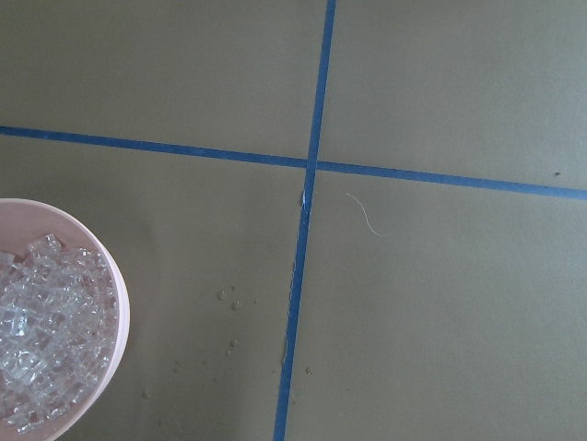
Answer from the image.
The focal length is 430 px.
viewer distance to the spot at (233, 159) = 46 centimetres.
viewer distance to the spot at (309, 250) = 44 centimetres.
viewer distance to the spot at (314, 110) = 47 centimetres.
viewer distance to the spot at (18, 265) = 40 centimetres.
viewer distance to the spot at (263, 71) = 48 centimetres.
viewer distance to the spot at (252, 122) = 47 centimetres.
